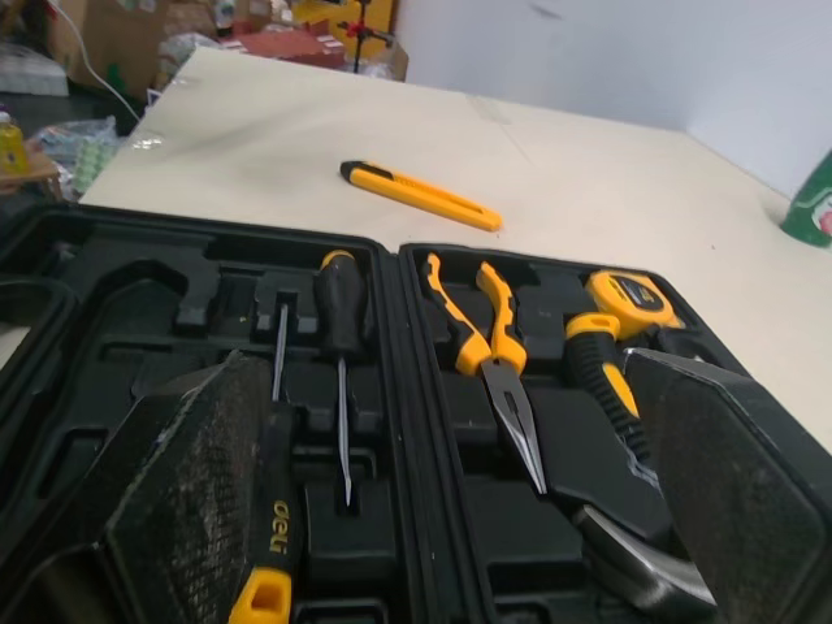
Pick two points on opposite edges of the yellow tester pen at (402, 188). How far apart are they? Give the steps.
True size ≈ 14.5 cm
Endpoints: (340, 167), (501, 223)
Size in the image = √((501 − 340)² + (223 − 167)²) = 170 px
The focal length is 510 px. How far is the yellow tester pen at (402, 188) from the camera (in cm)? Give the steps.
Distance = focal length × true size ÷ size in the image = 510 × 14.5 ÷ 170 = 43.5 cm
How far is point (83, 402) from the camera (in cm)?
20.0
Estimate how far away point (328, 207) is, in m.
0.40
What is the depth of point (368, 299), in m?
0.27
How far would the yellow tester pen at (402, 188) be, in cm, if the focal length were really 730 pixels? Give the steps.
Distance = focal length × true size ÷ size in the image = 730 × 14.5 ÷ 170 = 62.3 cm
